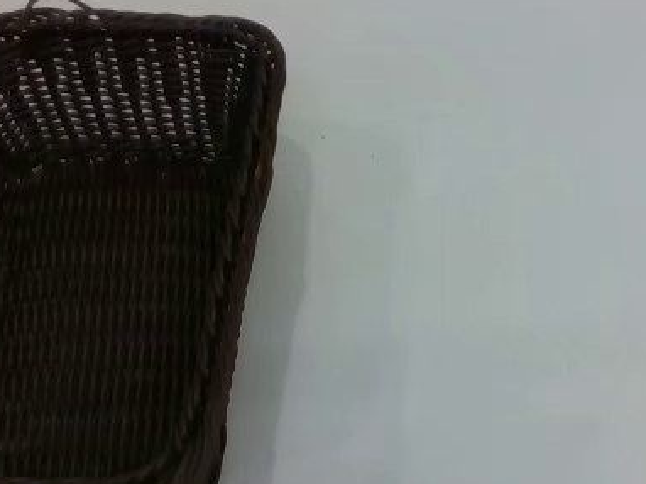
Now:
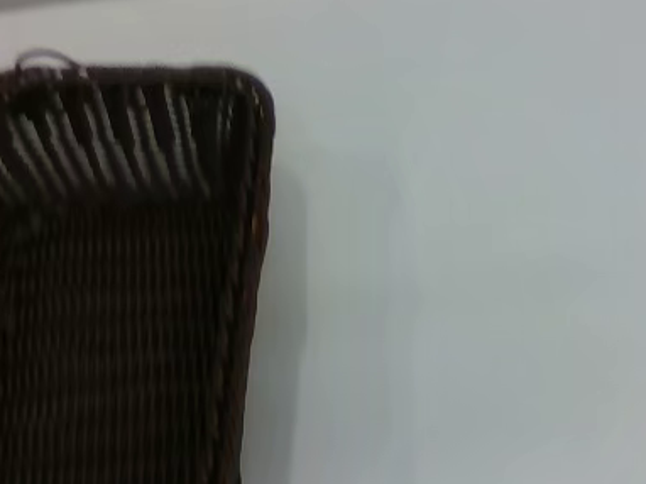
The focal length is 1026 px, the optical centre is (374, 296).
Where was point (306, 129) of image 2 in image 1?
[317, 99]
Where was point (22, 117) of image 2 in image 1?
[31, 61]
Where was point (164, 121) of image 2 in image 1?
[174, 74]
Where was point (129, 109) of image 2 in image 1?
[138, 56]
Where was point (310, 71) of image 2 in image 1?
[324, 45]
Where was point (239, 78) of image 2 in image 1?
[251, 30]
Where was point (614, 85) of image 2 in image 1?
[630, 75]
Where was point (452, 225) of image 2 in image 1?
[458, 200]
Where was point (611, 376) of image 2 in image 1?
[613, 354]
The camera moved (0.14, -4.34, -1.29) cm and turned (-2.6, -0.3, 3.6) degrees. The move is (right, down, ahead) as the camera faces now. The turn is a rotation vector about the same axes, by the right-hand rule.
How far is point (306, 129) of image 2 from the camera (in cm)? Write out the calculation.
Same point in image 1: (317, 99)
Lens distortion: small
With the camera's turn undone = (317, 99) rotated by (2.6, 0.3, -3.6) degrees = (308, 54)
Disparity in y = 54 - 129 = -75 px
Pixels from centre = 54 - 296 = -242 px
Depth = (focal length * move down - pixels from centre * move ahead) / disparity = (1026 * (-4.34) - (-242) * (-1.29)) / (-75) = (-4452.84 - 312.18) / (-75) = -4765.02 / (-75) = 63.5 cm
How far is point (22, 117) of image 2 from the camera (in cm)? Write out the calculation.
Same point in image 1: (31, 61)
Lens distortion: small
With the camera's turn undone = (31, 61) rotated by (2.6, 0.3, -3.6) degrees = (18, 34)
Disparity in y = 34 - 117 = -83 px
Pixels from centre = 34 - 296 = -262 px
Depth = (focal length * move down - pixels from centre * move ahead) / disparity = (1026 * (-4.34) - (-262) * (-1.29)) / (-83) = (-4452.84 - 337.98) / (-83) = -4790.82 / (-83) = 57.7 cm
